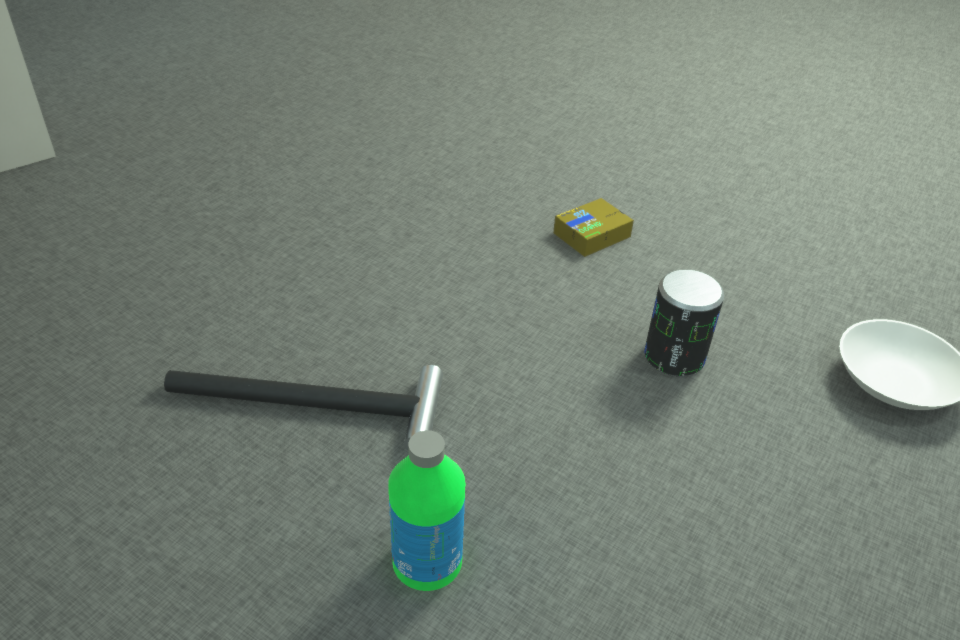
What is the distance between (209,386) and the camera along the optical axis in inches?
37.19

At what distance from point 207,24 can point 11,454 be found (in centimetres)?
114.5

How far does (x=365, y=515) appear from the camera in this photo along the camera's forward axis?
84.8cm

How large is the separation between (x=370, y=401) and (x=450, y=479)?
241 millimetres

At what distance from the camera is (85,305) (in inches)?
42.22

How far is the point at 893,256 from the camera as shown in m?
1.218

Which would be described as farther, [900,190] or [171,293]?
[900,190]

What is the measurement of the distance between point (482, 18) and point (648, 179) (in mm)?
691

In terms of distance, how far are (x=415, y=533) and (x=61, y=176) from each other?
907 mm

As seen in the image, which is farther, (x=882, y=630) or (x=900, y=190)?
(x=900, y=190)

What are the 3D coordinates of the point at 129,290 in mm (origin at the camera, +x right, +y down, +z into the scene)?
(-453, -38, 1098)

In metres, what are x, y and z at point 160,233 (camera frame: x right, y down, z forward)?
(-0.449, -0.122, 1.195)

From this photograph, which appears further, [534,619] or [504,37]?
[504,37]

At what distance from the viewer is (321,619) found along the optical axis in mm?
762

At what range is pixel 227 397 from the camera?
3.116 feet

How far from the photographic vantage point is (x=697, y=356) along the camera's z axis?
993 mm

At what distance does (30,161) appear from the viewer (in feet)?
4.308
